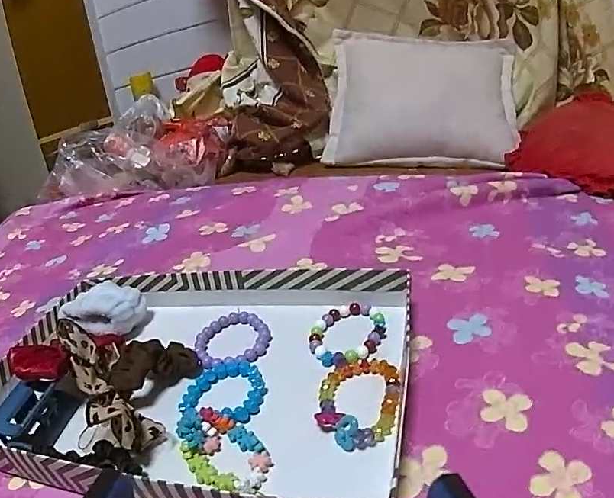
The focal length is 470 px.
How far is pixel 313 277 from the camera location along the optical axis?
0.400 meters

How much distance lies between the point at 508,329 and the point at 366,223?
228mm

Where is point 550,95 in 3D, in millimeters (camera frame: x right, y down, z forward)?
(546, -375, 923)

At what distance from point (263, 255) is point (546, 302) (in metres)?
0.293

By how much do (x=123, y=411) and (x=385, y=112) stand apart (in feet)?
2.736

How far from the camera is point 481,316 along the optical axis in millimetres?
370

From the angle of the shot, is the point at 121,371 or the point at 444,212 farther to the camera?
the point at 444,212

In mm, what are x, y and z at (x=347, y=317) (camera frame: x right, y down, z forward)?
(33, 57, 386)

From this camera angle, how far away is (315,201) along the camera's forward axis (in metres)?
0.656

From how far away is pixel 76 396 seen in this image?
32.7 centimetres

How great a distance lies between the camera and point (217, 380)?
0.332 meters

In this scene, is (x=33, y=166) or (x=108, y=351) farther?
(x=33, y=166)

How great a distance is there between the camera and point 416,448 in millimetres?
254

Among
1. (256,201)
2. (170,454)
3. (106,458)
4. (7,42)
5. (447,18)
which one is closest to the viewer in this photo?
(106,458)

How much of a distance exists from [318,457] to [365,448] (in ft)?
0.095

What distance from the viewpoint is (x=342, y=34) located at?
1064 mm

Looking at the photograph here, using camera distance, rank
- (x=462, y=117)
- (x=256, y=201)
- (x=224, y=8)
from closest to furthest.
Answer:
(x=256, y=201), (x=462, y=117), (x=224, y=8)

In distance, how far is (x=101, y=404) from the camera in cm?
28.0

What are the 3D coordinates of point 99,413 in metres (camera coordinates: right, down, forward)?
(-0.138, 0.105, 0.275)

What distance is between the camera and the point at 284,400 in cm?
30.7

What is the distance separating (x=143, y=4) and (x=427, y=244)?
1.152m

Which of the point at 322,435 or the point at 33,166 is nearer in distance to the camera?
the point at 322,435

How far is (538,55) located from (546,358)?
0.878 m
